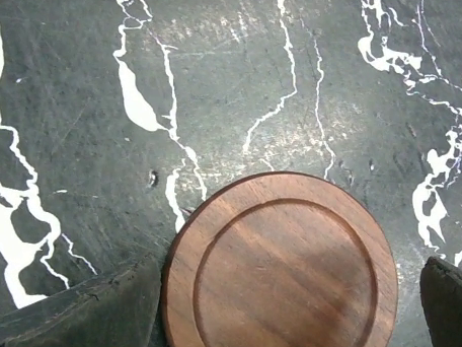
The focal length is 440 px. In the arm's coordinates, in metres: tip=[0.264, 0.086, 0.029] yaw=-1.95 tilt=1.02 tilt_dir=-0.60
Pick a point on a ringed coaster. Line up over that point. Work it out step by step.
Ringed coaster: at (278, 298)
Where the gripper would land: (279, 264)
Gap right in the image: about 0.000 m
Gap up in the image: about -0.013 m
Image right, in the arm's axes = (cos(yaw), sin(yaw)) = (cos(-1.95), sin(-1.95)) = (-0.370, -0.929)
Image up, in the arm's axes = (-sin(yaw), cos(yaw)) = (0.929, -0.370)
Move = gap right * image right + gap up * image up = 0.000 * (-0.370, -0.929) + (-0.013) * (0.929, -0.370) = (-0.012, 0.005) m
New position = tip + move = (0.264, 0.086) + (-0.012, 0.005) = (0.252, 0.091) m
Distance to move = sqrt((-0.012)^2 + 0.005^2) = 0.013 m
Lined up to begin with (within 0.02 m)? 0.013 < 0.02, so yes
